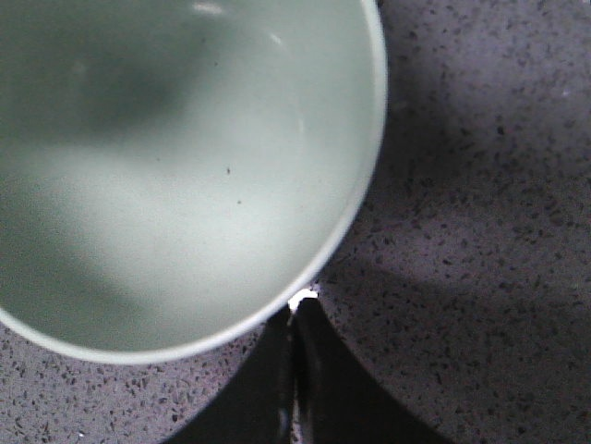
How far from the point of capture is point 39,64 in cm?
15.1

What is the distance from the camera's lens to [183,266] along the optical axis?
154 mm

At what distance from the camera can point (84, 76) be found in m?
0.162

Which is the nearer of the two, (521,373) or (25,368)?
(521,373)

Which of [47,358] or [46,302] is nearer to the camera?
[46,302]

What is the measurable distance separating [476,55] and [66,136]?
144mm

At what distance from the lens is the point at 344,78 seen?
12.5 centimetres

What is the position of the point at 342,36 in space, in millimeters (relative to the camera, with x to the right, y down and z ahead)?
(13, -46, 119)

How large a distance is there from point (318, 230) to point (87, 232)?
0.081 meters

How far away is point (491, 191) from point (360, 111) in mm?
65

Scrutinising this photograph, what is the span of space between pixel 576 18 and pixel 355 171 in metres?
0.105

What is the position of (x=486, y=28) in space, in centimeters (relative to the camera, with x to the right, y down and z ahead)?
(6.6, -6.2, 15.6)

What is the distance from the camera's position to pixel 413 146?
6.23 inches

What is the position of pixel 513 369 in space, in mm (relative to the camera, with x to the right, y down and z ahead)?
(71, 51, 147)

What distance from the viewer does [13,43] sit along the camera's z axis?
14.2cm

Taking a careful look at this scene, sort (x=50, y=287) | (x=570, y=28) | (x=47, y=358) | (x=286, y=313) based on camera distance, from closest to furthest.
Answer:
(x=286, y=313)
(x=50, y=287)
(x=570, y=28)
(x=47, y=358)

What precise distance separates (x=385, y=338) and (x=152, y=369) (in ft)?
0.284

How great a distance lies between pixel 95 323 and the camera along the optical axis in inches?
4.89

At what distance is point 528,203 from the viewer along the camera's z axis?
150 mm

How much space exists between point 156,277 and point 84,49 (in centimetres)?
8.3

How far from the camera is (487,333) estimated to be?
0.490 feet

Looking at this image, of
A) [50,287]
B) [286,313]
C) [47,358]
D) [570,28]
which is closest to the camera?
[286,313]

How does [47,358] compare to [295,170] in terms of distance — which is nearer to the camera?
[295,170]
